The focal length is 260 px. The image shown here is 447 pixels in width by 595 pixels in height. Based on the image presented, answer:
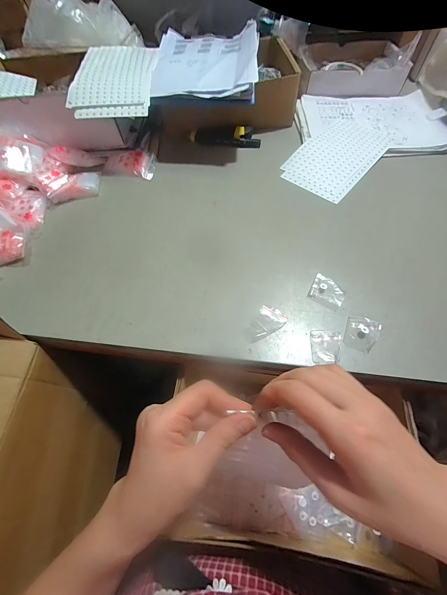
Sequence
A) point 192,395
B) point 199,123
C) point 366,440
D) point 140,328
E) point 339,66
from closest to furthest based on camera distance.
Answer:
point 366,440
point 192,395
point 140,328
point 199,123
point 339,66

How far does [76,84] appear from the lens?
1.486 ft

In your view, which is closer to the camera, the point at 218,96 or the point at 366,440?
the point at 366,440

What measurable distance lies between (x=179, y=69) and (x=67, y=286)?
0.463 m

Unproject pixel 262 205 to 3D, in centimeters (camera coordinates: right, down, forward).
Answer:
(7.1, -16.7, 46.6)

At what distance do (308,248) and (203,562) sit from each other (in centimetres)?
42.9

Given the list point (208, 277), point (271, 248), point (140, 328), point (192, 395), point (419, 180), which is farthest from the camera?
point (419, 180)

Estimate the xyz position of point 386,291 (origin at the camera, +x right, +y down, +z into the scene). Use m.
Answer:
(0.231, -0.008, 0.365)

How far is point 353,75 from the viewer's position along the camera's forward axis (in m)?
0.595

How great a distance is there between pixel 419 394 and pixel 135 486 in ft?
2.663

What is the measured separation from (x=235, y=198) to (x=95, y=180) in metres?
0.273

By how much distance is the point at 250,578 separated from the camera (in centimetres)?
26.9

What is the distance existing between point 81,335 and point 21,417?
120mm

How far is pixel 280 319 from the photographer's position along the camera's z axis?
345 millimetres

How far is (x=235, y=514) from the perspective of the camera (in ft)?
1.110

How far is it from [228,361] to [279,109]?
0.548 meters

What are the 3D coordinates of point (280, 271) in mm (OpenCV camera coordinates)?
(88, -41, 394)

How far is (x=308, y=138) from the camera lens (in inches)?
21.29

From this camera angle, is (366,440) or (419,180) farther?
(419,180)

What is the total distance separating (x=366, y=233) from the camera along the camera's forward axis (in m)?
0.423

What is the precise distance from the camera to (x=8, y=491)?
304mm

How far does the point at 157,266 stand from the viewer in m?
0.389

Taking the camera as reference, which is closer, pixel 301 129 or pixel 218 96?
pixel 218 96
